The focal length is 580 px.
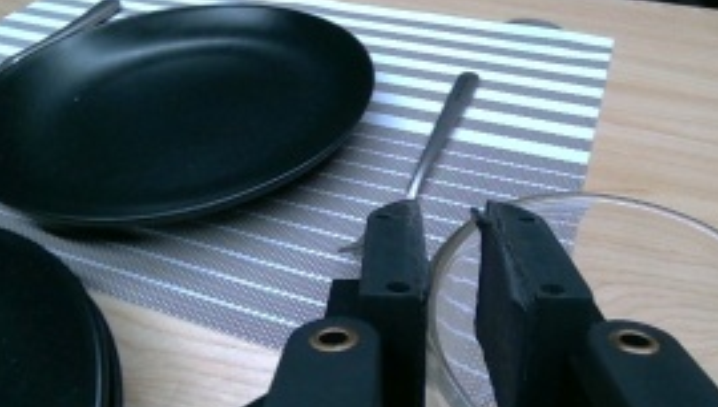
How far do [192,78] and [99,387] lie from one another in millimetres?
231

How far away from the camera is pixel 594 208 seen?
146 millimetres

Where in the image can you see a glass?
(692, 309)

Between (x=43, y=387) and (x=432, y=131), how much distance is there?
0.708ft

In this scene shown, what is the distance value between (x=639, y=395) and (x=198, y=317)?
0.199 metres

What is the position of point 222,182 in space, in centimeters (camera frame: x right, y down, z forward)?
(-6.4, -1.0, 27.9)

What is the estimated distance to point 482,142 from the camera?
1.007 ft

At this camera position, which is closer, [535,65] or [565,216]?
[565,216]

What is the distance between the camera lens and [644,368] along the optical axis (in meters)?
0.064

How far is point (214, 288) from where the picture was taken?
243 millimetres

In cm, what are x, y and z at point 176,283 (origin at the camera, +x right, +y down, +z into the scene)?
(-7.6, 3.4, 24.7)

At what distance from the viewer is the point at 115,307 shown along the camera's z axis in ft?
0.787

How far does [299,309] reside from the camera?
231 mm

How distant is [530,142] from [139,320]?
0.208 metres

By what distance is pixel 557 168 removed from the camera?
28.6cm

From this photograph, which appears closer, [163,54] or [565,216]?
[565,216]

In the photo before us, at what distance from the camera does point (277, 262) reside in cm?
25.1

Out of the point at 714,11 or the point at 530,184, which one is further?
the point at 714,11
